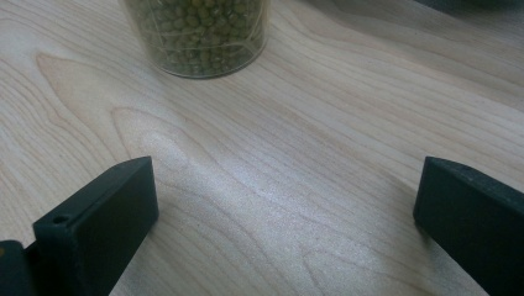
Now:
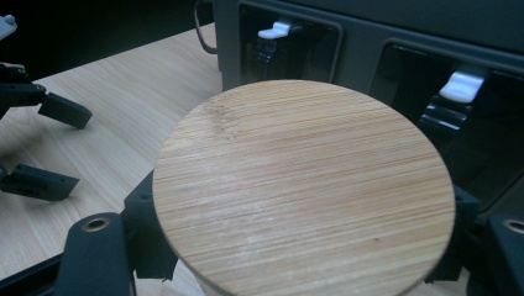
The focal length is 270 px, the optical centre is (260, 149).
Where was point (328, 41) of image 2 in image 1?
out of view
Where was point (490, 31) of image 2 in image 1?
out of view
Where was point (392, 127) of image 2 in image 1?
out of view
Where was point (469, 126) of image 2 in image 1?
out of view
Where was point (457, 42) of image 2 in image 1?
out of view
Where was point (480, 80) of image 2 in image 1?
out of view
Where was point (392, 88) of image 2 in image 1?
out of view
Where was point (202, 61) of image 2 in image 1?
out of view
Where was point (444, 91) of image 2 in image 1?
out of view
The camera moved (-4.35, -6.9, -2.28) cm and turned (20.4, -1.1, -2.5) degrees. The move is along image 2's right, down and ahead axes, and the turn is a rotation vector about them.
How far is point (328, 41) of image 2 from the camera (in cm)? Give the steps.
In image 1: out of view, so can't triangulate
Depth ≈ 15.5 cm
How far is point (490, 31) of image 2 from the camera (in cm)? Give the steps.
In image 1: out of view, so can't triangulate
Depth ≈ 10.9 cm
